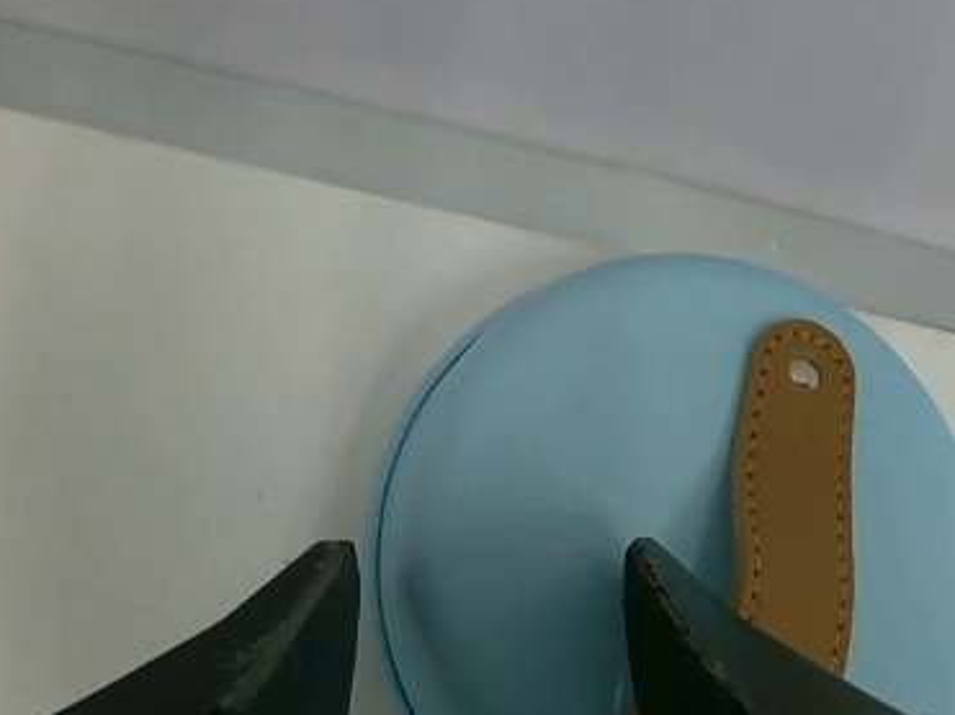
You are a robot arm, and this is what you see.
1. How far is the lunch box at (554, 487) from the end of the gripper fingers?
0.021 m
2. Tell me the sideways distance I'd have to cover to line up with the brown strap at (796, 492).
Right 0.052 m
3. What's the z-distance of the brown strap at (796, 492) from the camera?
0.166 m
